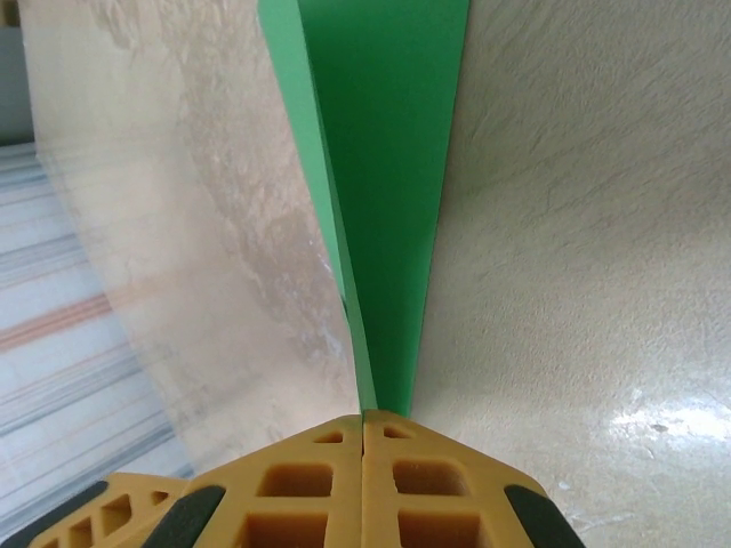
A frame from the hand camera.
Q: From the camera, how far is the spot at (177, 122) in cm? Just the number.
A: 25.8
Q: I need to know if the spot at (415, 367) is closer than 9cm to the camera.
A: no
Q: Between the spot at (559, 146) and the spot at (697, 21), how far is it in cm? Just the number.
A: 3.3
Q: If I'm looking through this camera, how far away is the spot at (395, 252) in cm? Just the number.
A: 15.5
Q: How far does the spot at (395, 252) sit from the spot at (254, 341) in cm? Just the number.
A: 17.0
